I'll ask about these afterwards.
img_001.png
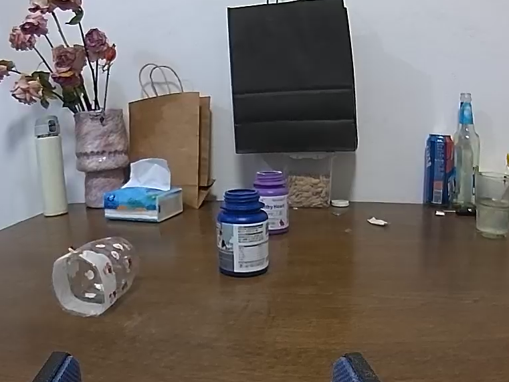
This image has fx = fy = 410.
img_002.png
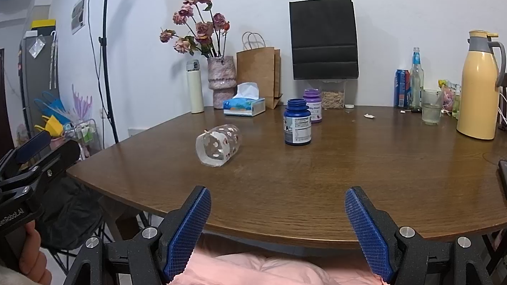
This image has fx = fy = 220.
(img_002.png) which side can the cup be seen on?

right

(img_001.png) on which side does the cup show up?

right

